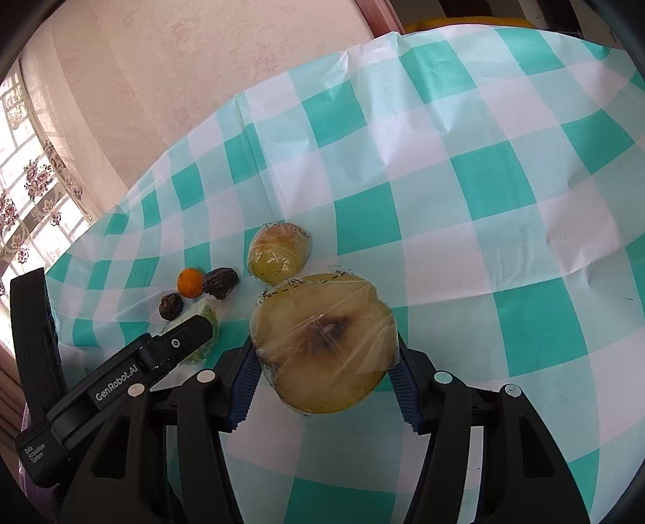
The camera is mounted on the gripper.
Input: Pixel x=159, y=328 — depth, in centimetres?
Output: ~27.5 centimetres
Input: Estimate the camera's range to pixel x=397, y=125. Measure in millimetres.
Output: ~188 millimetres
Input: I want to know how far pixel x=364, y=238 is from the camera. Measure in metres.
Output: ~0.205 metres
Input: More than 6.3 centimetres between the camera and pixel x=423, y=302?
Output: yes
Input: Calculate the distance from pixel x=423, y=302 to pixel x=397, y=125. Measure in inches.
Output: ~6.0 inches
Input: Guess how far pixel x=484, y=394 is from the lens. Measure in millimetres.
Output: ~67 millimetres
